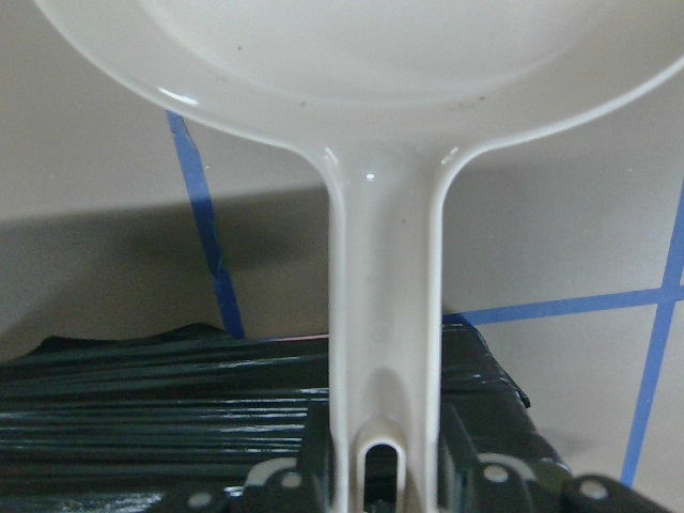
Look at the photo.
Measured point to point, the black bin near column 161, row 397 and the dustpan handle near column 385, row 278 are 14.1 cm apart.
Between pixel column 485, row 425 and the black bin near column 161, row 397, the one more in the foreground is pixel column 485, row 425.
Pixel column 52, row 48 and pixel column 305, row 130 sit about 12.0 cm from each other.
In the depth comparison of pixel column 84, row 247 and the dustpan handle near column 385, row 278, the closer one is the dustpan handle near column 385, row 278.
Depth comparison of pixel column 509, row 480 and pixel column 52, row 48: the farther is pixel column 52, row 48.
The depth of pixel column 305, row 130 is 17.4 cm.
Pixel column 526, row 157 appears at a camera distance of 23.2 cm.
